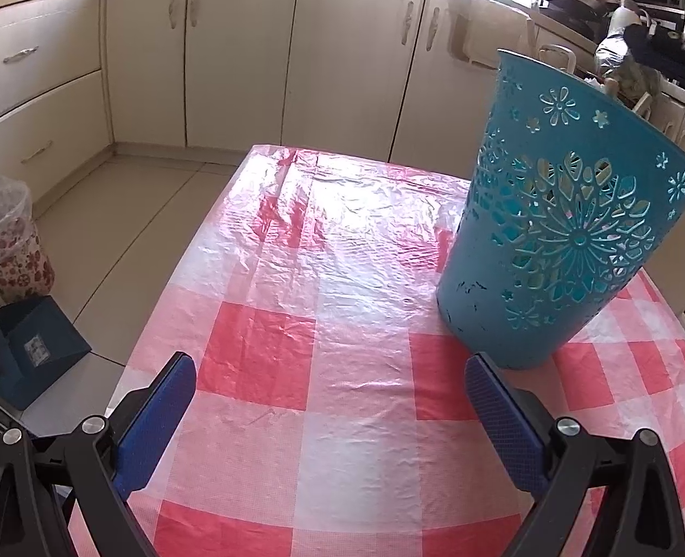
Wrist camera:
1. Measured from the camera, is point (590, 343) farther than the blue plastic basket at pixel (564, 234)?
yes
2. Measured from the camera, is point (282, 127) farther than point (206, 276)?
yes
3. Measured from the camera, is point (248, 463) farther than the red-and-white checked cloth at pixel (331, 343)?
no
